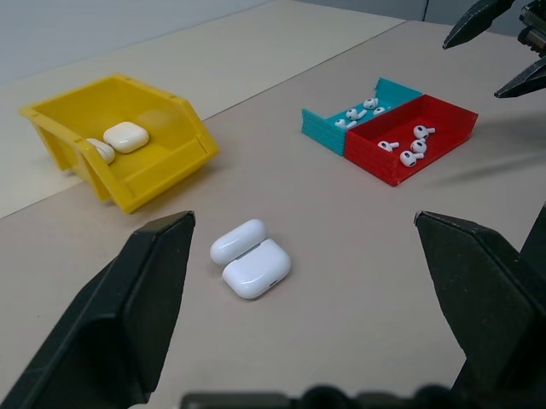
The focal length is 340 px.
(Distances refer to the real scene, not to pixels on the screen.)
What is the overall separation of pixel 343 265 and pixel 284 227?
6.1cm

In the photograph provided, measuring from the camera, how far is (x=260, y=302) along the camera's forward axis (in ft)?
0.781

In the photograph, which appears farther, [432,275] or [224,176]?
[224,176]

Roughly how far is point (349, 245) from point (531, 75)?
191 millimetres

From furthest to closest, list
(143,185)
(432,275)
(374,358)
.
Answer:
(143,185), (374,358), (432,275)

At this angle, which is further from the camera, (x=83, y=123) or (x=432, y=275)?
(x=83, y=123)

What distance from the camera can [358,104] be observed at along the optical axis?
0.455 m

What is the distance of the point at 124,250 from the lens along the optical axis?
0.233 feet

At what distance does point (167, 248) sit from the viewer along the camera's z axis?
77 millimetres

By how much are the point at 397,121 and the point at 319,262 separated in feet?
0.755

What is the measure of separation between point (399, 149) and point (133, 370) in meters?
0.364

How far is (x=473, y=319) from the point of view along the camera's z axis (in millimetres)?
74

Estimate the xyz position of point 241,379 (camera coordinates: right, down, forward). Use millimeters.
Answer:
(-19, 105, 199)

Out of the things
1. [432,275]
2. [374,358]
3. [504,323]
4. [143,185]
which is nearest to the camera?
[504,323]

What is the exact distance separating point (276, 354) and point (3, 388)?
0.169 metres

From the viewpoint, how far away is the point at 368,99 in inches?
18.75

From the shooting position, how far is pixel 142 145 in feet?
1.281

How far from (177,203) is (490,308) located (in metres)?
0.285

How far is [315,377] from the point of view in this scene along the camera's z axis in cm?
19.9

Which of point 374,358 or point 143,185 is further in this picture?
point 143,185

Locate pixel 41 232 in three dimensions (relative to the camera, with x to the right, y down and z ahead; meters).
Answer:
(-0.212, 0.025, 0.300)

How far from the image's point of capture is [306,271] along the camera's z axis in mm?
259

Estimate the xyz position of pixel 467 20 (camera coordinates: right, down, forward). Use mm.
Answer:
(169, -161, 288)
